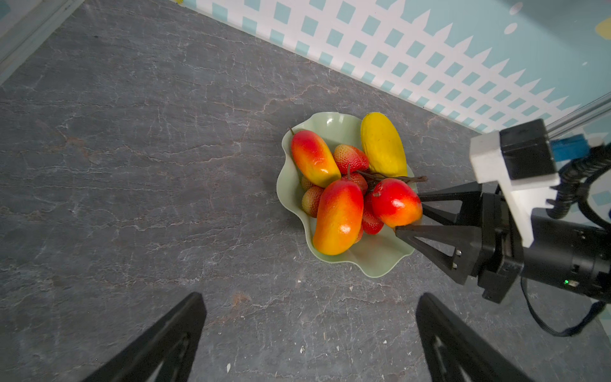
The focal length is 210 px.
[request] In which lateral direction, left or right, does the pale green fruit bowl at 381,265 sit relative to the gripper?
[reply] right
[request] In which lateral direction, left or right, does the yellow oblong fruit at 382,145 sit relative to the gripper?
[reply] right
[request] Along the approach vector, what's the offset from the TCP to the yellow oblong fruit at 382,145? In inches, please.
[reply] 9.2 inches
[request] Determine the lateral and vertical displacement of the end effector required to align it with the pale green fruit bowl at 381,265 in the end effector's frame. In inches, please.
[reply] 3.7 inches to the right, then 4.6 inches down
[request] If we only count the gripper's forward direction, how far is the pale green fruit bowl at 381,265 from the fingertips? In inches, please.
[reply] 5.3 inches
